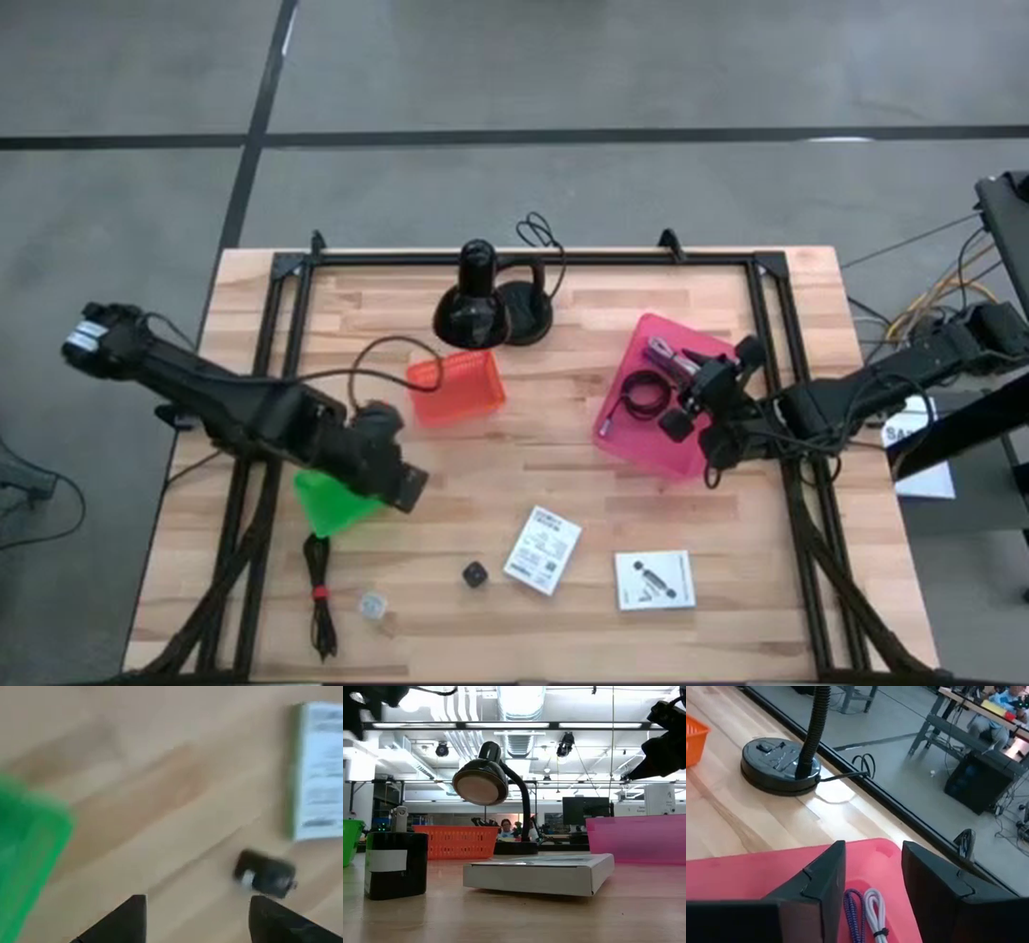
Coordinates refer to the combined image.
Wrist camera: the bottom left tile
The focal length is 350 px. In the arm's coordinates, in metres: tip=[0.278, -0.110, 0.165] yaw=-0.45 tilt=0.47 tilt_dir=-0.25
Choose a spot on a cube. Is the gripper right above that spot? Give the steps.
Cube: at (266, 875)
Spot straight below the gripper: (82, 825)
Gap right in the picture ≈ 0.134 m
Gap up in the picture ≈ -0.044 m
Picture right, in the arm's axes = (cos(yaw), sin(yaw)) = (cos(-0.45), sin(-0.45)) = (0.900, -0.435)
Picture up, in the arm's axes = (-sin(yaw), cos(yaw)) = (0.435, 0.900)
Move = gap right · picture right + gap up · picture up = 0.134 · (0.900, -0.435) + (-0.044) · (0.435, 0.900) = (0.101, -0.098) m
New position = tip + move = (0.278, -0.110) + (0.101, -0.098) = (0.379, -0.208) m
Distance to move = √(0.101² + (-0.098)²) = 0.141 m
Lined up (within 0.02 m)? 0.141 ≥ 0.02, so no
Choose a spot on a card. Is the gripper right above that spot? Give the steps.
Card: at (332, 770)
Spot straight below the gripper: (82, 825)
Gap right in the picture ≈ 0.218 m
Gap up in the picture ≈ 0.036 m
Picture right, in the arm's axes = (cos(yaw), sin(yaw)) = (cos(-0.45), sin(-0.45)) = (0.900, -0.435)
Picture up, in the arm's axes = (-sin(yaw), cos(yaw)) = (0.435, 0.900)
Move = gap right · picture right + gap up · picture up = 0.218 · (0.900, -0.435) + 0.036 · (0.435, 0.900) = (0.212, -0.062) m
New position = tip + move = (0.278, -0.110) + (0.212, -0.062) = (0.490, -0.172) m
Distance to move = √(0.212² + (-0.062)²) = 0.221 m
Lined up (within 0.02 m)? 0.221 ≥ 0.02, so no
